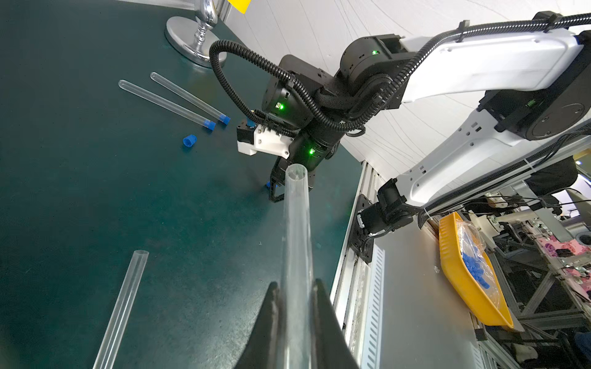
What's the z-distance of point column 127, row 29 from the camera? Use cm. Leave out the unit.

43.5

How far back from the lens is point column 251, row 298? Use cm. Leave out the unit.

29.8

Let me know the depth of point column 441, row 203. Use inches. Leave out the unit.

29.8

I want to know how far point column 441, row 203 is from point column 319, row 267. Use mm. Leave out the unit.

616

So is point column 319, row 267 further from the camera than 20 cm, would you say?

Yes.

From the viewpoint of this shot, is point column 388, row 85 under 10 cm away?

No.

